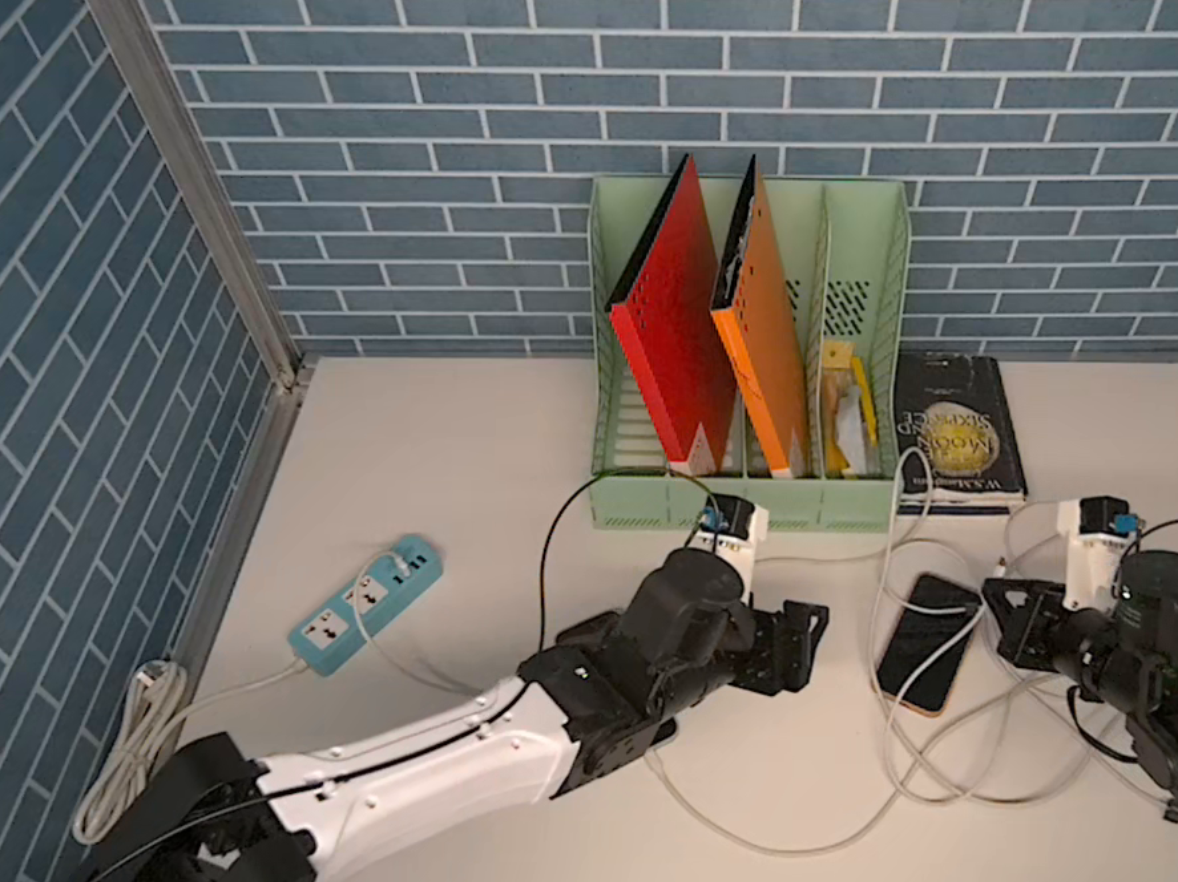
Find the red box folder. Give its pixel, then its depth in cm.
(669, 320), 86.0 cm
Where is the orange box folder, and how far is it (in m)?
(753, 310), 0.911 m
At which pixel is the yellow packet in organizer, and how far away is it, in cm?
(848, 416), 111.9 cm
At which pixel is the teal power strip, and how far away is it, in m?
(329, 634), 0.955 m
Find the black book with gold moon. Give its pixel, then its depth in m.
(951, 409), 1.152 m
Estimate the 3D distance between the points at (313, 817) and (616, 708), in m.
0.200
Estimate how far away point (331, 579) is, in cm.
102.7
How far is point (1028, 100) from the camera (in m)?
0.998
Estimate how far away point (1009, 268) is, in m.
1.169
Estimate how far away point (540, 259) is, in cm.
115.3
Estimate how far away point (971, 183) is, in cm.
107.5
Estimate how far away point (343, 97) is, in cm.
99.6
